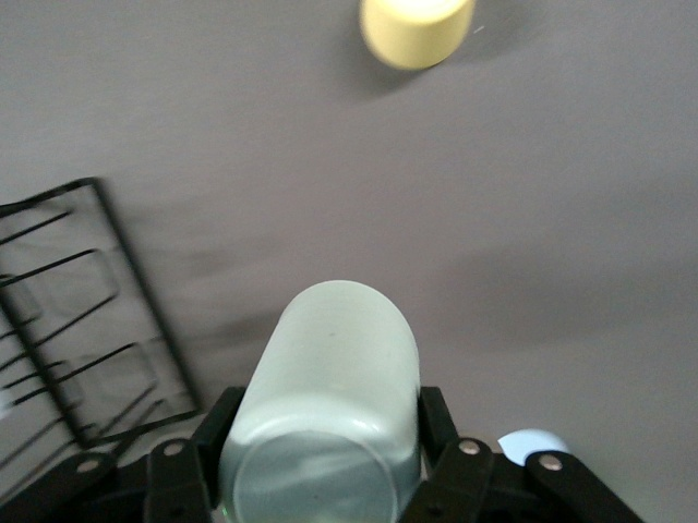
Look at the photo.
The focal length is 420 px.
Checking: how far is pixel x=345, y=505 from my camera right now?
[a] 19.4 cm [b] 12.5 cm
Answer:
b
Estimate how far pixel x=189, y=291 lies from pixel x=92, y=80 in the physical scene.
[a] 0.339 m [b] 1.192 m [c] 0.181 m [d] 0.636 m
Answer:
c
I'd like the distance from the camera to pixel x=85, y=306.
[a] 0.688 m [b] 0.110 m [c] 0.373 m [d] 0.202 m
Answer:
c
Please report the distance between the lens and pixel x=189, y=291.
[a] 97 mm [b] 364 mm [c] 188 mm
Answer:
b
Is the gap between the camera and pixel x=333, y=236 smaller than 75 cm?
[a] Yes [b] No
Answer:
a
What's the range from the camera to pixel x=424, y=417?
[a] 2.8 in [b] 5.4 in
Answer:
b
